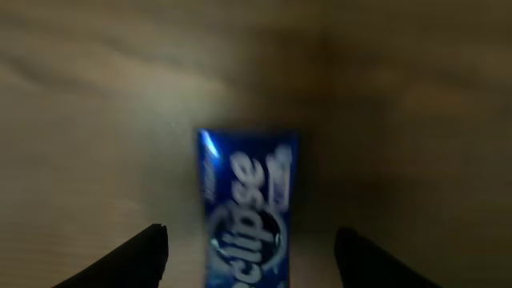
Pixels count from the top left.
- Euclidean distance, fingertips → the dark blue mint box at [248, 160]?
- ~2.6 centimetres
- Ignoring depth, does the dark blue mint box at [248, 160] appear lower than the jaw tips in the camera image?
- no
